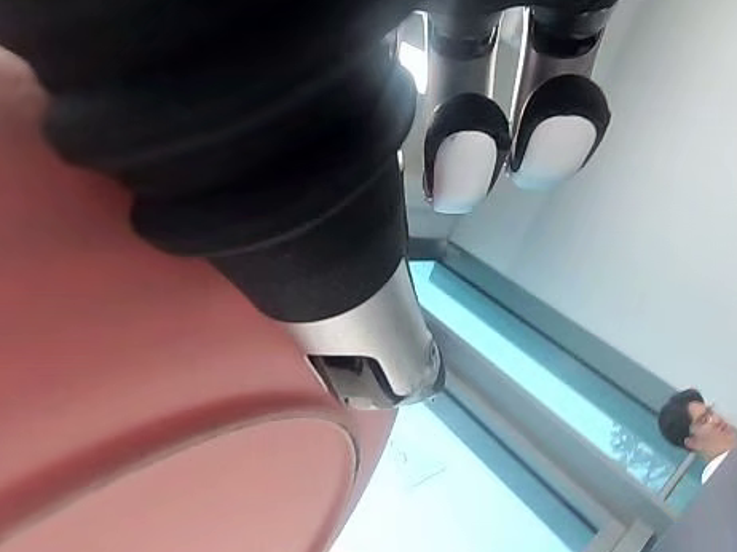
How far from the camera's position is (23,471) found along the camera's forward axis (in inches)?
2.69

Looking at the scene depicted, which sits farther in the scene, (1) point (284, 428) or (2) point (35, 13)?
(1) point (284, 428)

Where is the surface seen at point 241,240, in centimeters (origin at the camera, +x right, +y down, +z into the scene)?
(-1.6, -0.5, 6.1)

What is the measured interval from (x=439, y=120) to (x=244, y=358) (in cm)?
7.4

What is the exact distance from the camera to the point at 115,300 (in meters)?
0.071

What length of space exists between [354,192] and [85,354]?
46 millimetres

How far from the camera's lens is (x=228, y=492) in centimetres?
10.6

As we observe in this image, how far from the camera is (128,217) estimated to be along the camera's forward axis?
0.225 feet

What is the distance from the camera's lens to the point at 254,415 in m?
0.093

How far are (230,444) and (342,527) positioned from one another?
0.307 ft

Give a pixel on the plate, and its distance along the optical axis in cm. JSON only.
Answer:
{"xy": [47, 354], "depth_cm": 6.8}

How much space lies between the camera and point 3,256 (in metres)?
0.063

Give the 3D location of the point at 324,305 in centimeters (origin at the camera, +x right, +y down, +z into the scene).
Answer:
(-0.7, 0.5, 7.6)

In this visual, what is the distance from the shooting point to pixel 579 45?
0.103 meters

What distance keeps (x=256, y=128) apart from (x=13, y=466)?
0.190 feet

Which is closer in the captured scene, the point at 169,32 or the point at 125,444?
the point at 169,32

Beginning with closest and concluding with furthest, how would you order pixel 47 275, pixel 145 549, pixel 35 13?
pixel 35 13 → pixel 47 275 → pixel 145 549

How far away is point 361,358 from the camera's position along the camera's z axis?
91mm
